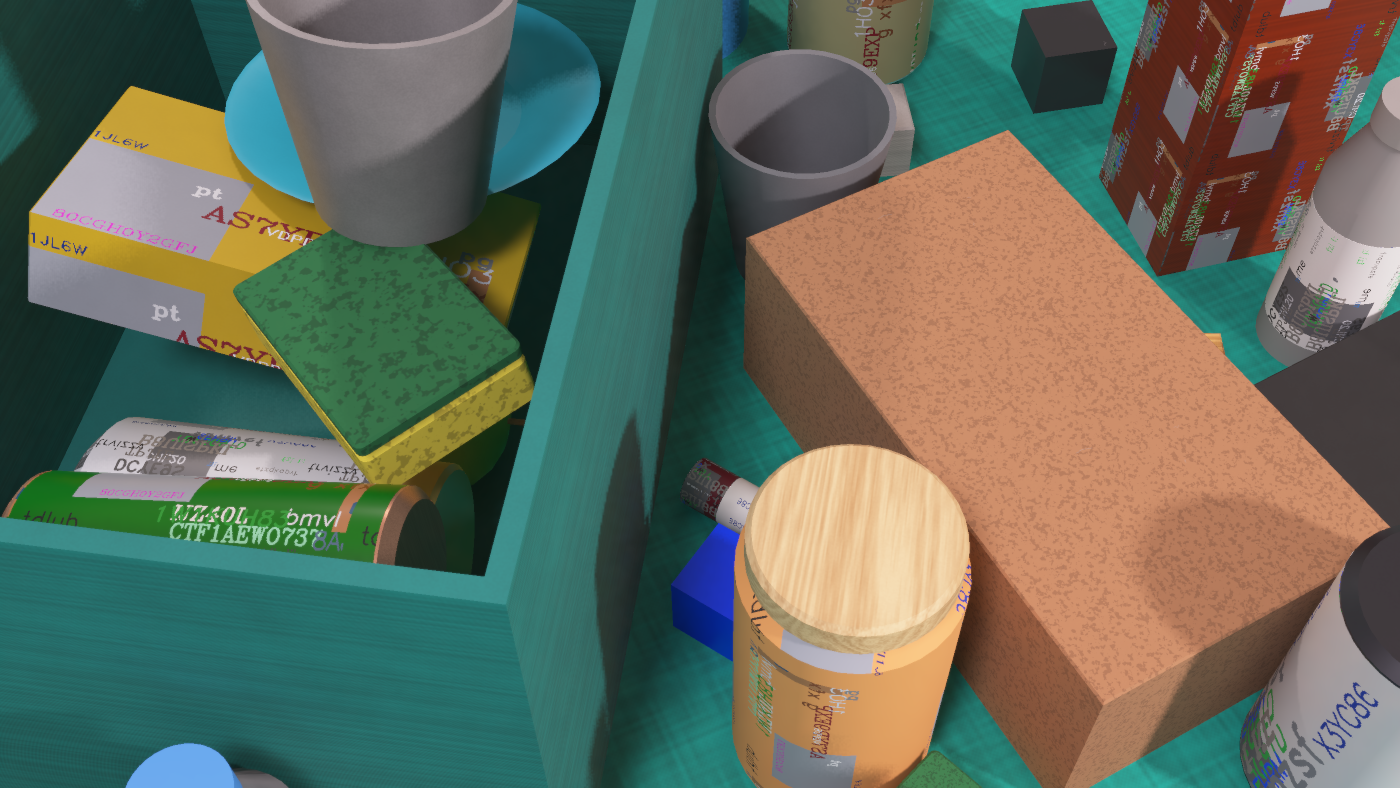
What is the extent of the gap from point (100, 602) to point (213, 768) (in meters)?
0.061

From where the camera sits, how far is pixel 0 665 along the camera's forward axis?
1.412ft

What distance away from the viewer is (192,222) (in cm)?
54.7

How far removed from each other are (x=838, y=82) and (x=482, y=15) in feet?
0.653

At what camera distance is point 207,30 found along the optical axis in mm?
732

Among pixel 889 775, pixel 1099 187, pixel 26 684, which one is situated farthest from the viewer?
pixel 1099 187

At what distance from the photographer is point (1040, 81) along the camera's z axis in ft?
2.474

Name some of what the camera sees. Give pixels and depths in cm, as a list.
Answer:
- jar [845,618]: 43.9 cm
- sponge [386,350]: 49.9 cm

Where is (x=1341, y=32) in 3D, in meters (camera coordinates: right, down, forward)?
(0.255, -0.144, 0.603)

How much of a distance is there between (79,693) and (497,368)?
0.517 feet

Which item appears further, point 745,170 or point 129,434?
point 745,170

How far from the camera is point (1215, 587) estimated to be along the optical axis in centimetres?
50.8

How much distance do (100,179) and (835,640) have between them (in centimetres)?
31.7

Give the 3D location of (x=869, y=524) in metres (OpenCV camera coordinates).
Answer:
(0.051, 0.039, 0.458)

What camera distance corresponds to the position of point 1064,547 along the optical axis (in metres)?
0.518

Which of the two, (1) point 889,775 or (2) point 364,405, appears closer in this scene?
(2) point 364,405

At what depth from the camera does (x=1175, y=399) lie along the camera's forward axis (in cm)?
55.5

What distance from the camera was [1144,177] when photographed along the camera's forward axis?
0.695 meters
